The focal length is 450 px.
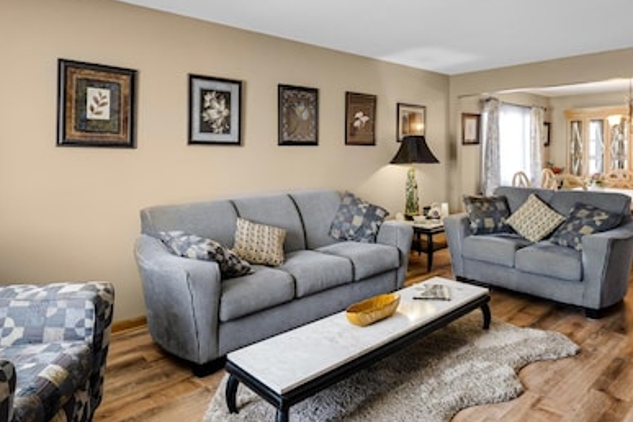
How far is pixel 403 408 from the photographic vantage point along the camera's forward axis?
2.28 metres

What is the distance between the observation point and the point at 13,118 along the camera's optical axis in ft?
9.67

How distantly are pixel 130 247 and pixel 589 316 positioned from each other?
350 cm

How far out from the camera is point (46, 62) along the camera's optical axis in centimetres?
301

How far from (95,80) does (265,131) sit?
1.41m

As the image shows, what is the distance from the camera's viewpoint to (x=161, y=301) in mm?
2880

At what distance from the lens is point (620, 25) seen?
3403 mm

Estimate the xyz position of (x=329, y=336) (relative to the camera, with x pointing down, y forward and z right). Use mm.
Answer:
(634, 2398, 83)

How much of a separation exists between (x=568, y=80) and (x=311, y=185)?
3.04 metres

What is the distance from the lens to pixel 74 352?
1951 mm

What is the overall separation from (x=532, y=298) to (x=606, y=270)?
0.74 m

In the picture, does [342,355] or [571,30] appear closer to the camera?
[342,355]

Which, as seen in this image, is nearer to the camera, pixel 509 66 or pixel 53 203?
pixel 53 203

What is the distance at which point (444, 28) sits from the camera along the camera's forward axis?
12.1 feet

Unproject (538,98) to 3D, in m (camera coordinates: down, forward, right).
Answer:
(-2.05, 7.68, 4.08)

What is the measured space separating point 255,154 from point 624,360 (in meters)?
3.14

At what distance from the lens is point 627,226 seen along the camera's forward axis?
355cm

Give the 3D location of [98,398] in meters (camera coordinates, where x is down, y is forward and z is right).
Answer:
(0.83, 2.24, -0.97)

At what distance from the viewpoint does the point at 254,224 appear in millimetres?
3506

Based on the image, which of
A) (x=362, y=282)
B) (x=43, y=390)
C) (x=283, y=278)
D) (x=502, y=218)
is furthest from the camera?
(x=502, y=218)

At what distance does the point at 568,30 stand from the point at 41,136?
13.5 feet

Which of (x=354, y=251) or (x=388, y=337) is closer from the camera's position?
(x=388, y=337)

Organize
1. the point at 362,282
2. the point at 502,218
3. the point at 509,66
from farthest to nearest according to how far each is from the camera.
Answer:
1. the point at 509,66
2. the point at 502,218
3. the point at 362,282
